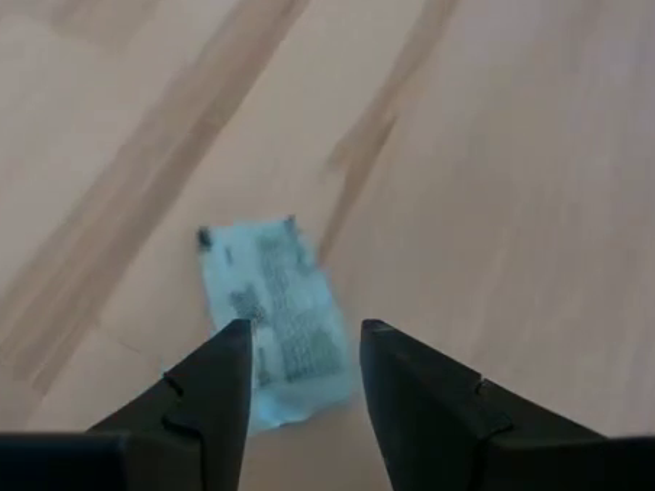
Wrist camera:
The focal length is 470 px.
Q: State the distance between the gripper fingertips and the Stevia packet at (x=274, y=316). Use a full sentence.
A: Right now, the Stevia packet at (x=274, y=316) is 1.6 centimeters from the gripper tips.
